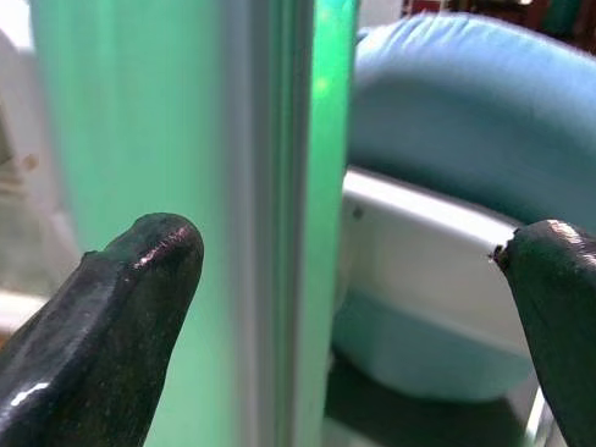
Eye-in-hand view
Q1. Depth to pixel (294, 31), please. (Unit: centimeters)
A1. 18.1

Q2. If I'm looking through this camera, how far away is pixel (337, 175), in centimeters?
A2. 22.3

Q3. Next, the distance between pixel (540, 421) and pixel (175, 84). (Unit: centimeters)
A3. 60.7

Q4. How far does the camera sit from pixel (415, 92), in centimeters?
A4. 34.1

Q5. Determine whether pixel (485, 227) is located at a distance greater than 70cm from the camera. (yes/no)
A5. no

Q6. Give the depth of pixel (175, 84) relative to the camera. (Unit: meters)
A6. 0.198

